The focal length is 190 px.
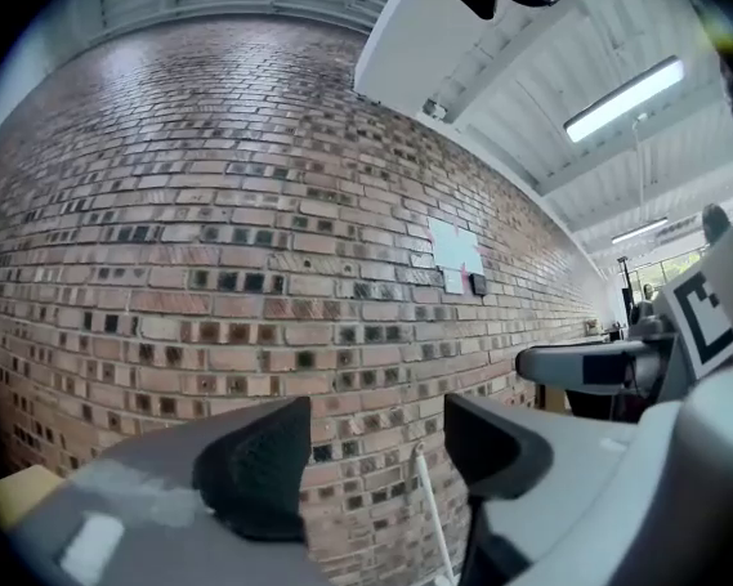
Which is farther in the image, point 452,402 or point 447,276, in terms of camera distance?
point 447,276

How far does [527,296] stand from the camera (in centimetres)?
91.1

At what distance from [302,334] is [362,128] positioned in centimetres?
91.0

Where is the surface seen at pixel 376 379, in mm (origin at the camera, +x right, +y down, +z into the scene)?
(27, 233, 494)

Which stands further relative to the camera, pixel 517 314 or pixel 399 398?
pixel 517 314

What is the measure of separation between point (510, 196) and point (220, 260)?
1775 mm

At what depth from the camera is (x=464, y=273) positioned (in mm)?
725

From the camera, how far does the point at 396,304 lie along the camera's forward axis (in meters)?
0.574

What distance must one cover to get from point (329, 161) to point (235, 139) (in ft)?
1.140

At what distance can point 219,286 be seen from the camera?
40.9 centimetres

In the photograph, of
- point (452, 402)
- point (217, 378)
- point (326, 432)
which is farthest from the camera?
point (326, 432)

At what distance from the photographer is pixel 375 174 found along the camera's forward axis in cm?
68.3

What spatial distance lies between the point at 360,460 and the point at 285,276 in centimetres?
52.2

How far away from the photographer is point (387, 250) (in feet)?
2.006

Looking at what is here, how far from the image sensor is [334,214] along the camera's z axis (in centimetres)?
57.2

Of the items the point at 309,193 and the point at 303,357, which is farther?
the point at 309,193

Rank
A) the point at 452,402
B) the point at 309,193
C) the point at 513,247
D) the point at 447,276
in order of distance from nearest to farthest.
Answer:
1. the point at 452,402
2. the point at 309,193
3. the point at 447,276
4. the point at 513,247

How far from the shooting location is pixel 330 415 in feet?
1.397

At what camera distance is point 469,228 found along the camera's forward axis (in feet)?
2.703

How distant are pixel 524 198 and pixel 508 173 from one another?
277 millimetres

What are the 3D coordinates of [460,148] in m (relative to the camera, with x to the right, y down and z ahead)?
(0.622, -0.984, 1.059)

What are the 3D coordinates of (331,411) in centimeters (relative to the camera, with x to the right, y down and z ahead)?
(-8.8, 29.1, 43.0)

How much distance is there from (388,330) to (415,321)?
0.100 meters
